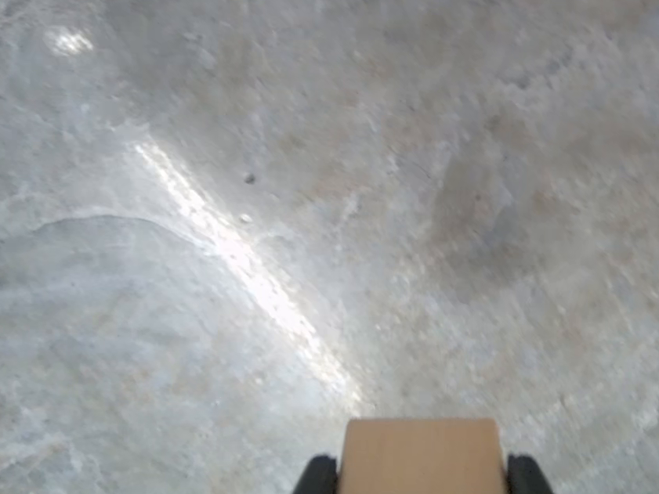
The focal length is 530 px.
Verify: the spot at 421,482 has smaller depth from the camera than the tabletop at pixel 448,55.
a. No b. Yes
b
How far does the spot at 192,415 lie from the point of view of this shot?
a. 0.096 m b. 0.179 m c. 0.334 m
b
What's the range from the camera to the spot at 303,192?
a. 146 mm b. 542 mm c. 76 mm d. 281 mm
a
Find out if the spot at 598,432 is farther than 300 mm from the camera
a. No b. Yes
a
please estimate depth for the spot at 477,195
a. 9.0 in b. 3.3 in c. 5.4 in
c
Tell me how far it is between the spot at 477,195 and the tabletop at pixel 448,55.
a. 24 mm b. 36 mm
b
